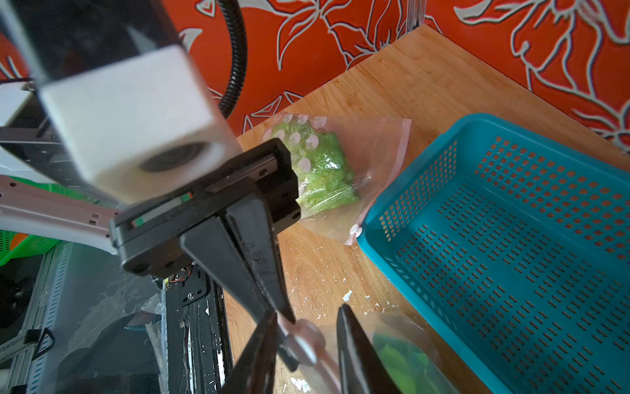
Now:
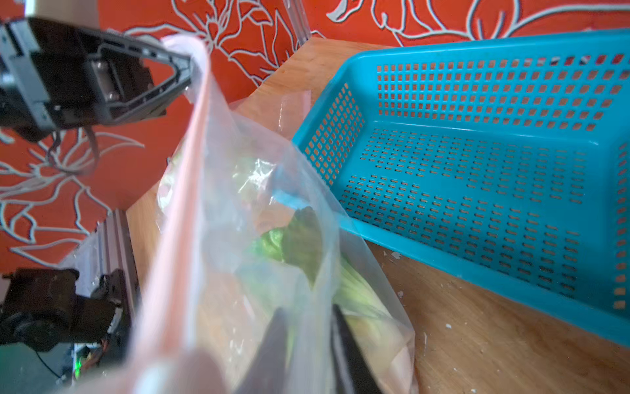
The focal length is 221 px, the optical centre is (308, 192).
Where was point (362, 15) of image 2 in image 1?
[497, 30]
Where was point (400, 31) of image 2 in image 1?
[536, 70]
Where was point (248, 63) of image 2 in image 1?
[346, 38]
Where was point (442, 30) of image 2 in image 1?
[590, 95]
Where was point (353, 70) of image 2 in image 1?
[470, 129]
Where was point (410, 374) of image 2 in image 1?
out of view
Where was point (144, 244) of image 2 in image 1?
hidden
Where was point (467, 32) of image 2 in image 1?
[619, 114]
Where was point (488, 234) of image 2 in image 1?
[535, 345]
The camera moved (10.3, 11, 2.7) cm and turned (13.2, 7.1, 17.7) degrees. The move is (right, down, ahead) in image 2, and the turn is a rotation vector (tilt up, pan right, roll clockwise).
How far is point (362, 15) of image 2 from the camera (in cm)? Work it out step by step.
Same point in image 1: (497, 30)
Lens distortion: small, but non-square pixels can throw off triangulation
Estimated depth ≈ 53.0 cm
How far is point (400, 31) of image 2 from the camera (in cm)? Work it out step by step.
Same point in image 1: (536, 70)
Lens distortion: small, but non-square pixels can throw off triangulation
Estimated depth ≈ 48.6 cm
